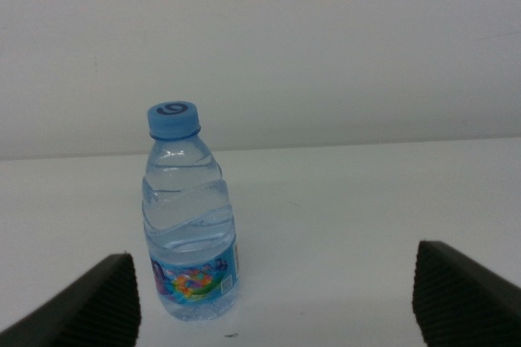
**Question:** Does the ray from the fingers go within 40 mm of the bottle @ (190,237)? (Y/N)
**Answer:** N

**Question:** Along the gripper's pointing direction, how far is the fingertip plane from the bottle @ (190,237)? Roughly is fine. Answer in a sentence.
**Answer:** In the gripper's forward direction, the gap from the tips to the bottle @ (190,237) measures 16 cm.

